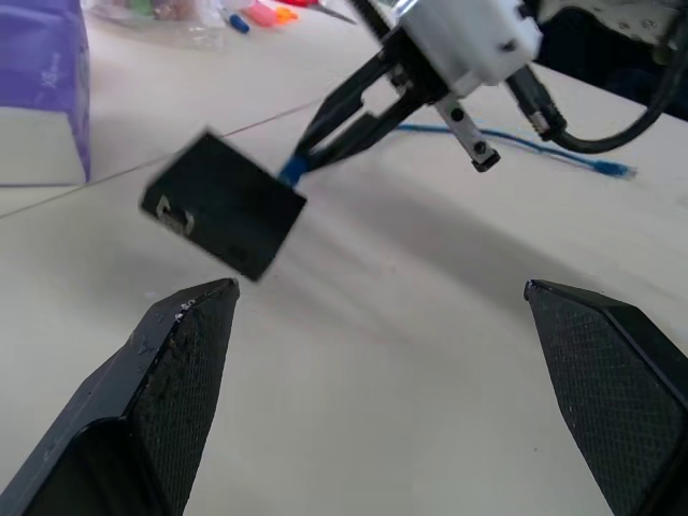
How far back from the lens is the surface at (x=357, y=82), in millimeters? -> approximately 202 mm
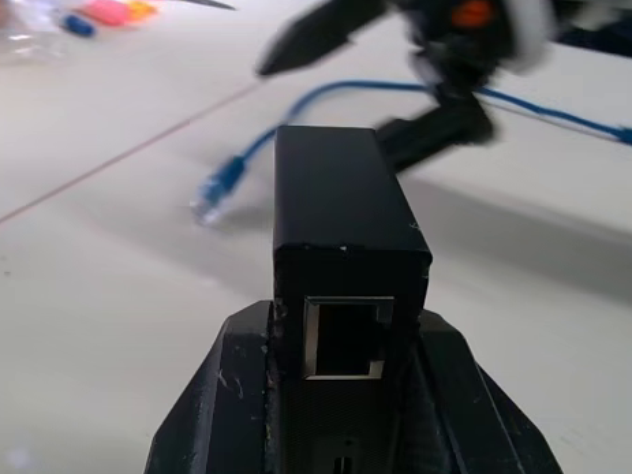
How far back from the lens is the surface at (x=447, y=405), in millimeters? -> approximately 67 mm
